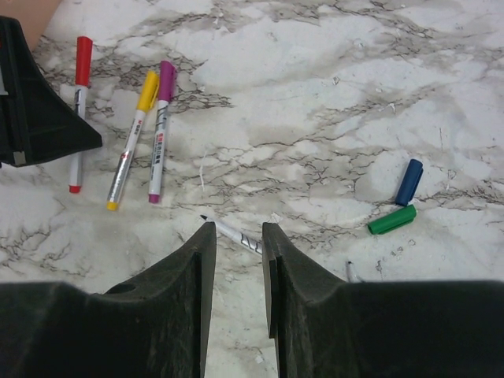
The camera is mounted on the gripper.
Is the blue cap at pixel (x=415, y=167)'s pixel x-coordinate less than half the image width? No.
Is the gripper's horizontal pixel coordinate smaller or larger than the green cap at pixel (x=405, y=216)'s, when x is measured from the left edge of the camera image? Smaller.
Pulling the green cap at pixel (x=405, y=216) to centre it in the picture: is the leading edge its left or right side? Left.
